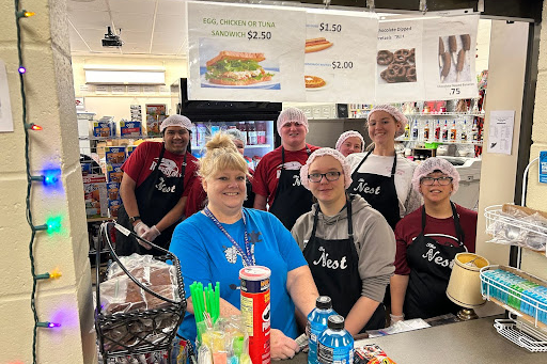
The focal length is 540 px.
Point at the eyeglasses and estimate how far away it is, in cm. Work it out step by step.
Location: (326, 175)
Edges: (308, 177), (341, 173)
Apparent size = √((341 - 308)² + (177 - 173)²) = 33 px
Physical size ≈ 14.6 cm
Depth = focal length × physical size / apparent size = 540 × 14.6 / 33 = 238.9 cm
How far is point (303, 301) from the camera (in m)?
1.963
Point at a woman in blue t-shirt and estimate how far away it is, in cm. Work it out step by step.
Location: (240, 249)
Edges: (206, 144), (292, 355)
Apparent size = √((292 - 206)² + (355 - 144)²) = 228 px
Physical size ≈ 84.5 cm
Depth = focal length × physical size / apparent size = 540 × 84.5 / 228 = 200.1 cm
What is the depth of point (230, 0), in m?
1.685
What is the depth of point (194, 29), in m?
1.699
